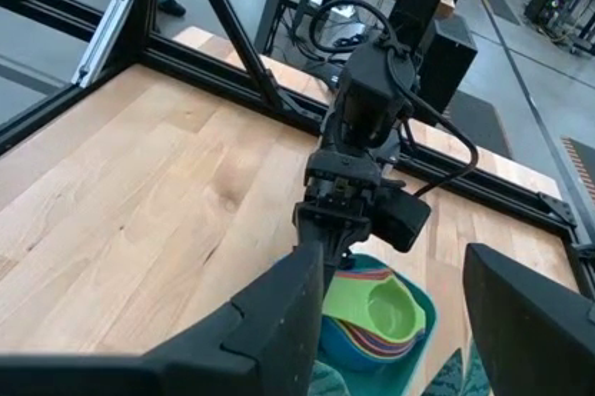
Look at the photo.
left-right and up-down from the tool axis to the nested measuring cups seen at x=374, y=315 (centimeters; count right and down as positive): (0.7, 18.7)
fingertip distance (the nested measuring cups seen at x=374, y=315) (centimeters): 29.8
